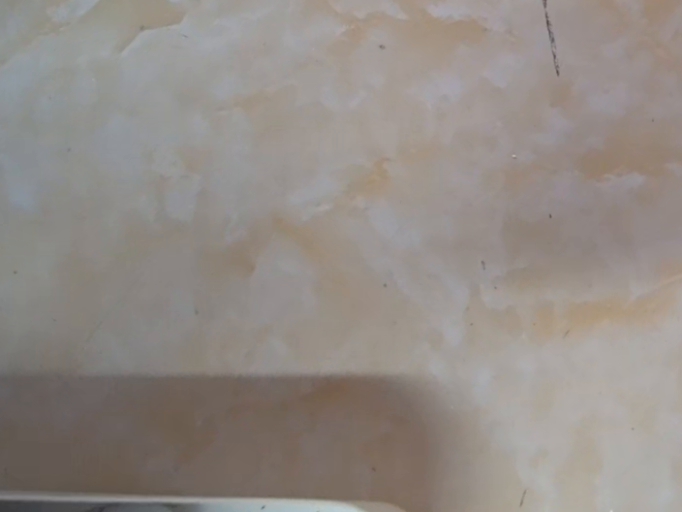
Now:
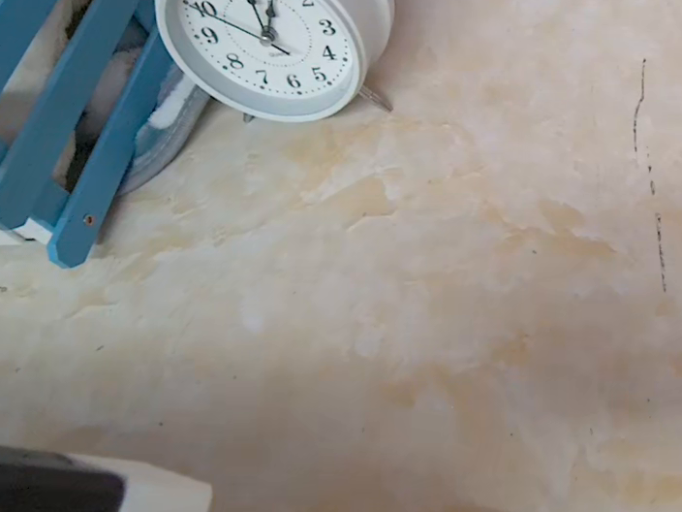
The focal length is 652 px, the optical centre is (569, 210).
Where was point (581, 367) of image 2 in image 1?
[462, 187]
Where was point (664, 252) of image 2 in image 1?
[553, 21]
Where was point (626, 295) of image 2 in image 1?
[509, 86]
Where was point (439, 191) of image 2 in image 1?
out of view
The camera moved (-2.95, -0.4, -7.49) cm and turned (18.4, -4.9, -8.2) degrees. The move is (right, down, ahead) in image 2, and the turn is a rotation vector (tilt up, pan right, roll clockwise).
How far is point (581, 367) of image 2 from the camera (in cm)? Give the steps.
Match in image 1: (462, 187)
Lens distortion: small, but non-square pixels can throw off triangulation
Depth by eye: about 31.2 cm
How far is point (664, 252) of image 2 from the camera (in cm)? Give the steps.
Match in image 1: (553, 21)
Lens distortion: small, but non-square pixels can throw off triangulation
Depth by eye: about 34.0 cm
